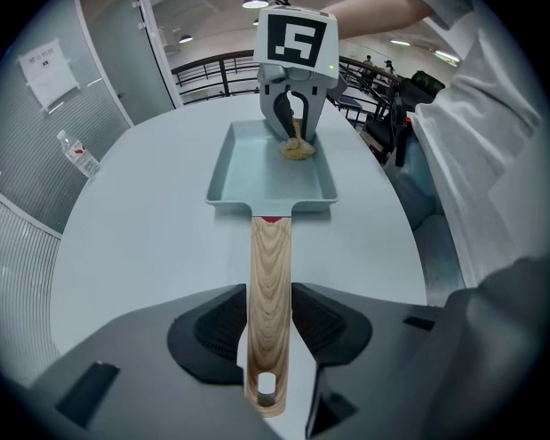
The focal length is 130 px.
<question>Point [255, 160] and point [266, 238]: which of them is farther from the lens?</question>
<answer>Point [255, 160]</answer>
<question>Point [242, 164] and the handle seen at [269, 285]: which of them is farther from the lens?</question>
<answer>Point [242, 164]</answer>
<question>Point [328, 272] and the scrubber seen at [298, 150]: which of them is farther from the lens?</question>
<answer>The scrubber seen at [298, 150]</answer>
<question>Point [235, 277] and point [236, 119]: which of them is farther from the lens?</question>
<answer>Point [236, 119]</answer>
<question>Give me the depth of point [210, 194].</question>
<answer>15.3 cm</answer>
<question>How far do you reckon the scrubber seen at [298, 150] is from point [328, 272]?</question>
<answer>18.7 cm</answer>
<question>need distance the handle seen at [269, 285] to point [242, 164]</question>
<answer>18.6 cm</answer>
